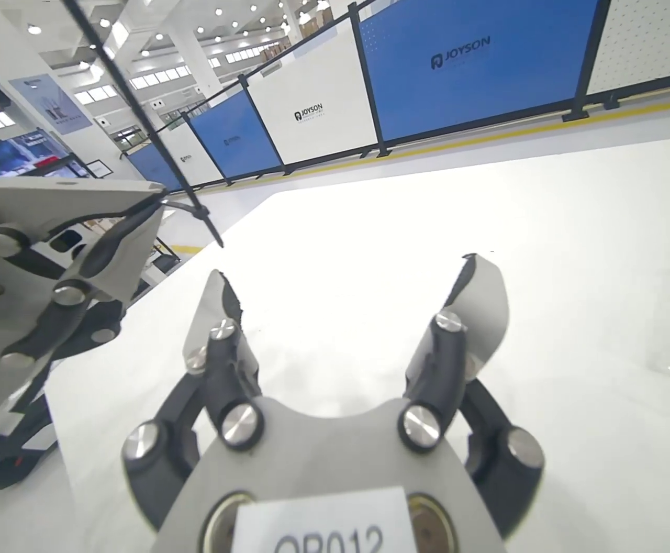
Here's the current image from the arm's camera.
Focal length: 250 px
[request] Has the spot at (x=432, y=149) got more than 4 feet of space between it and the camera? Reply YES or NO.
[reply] YES.
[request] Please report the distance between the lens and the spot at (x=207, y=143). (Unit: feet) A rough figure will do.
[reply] 11 feet.
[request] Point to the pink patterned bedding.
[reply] I can't spot any pink patterned bedding.
